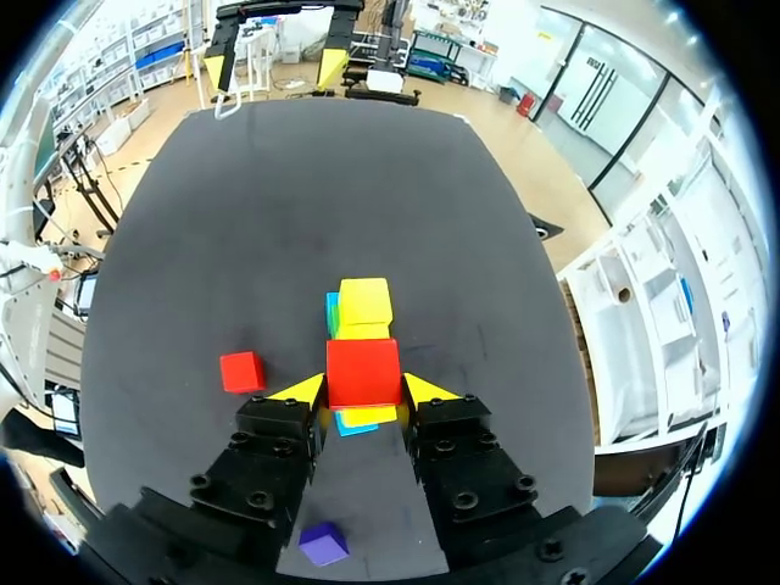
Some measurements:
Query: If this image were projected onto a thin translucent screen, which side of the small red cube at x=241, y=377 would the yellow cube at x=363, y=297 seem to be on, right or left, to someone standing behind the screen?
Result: left
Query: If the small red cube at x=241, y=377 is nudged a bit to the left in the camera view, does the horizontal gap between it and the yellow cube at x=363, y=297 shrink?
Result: no
